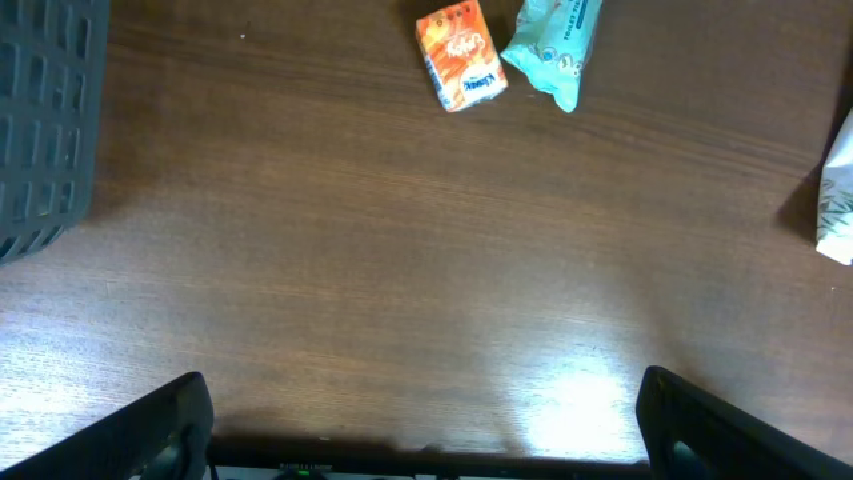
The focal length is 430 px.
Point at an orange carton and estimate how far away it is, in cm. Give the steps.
Pixel: (451, 32)
Edges: (427, 68), (492, 44)
Span in the image = sqrt((492 - 427)**2 + (68 - 44)**2) = 69 px
Real span ~ 5.5 cm
Depth = focal length * real span / span in the image = 430 * 5.5 / 69 = 34.3 cm
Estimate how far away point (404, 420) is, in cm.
40.4
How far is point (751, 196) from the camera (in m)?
0.43
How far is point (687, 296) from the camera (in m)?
0.43
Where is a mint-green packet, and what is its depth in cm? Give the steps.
Pixel: (549, 48)
Edges: (514, 38), (589, 57)
Span in the image = sqrt((589 - 514)**2 + (57 - 38)**2) = 77 px
Real span ~ 6.2 cm
Depth = focal length * real span / span in the image = 430 * 6.2 / 77 = 34.6 cm
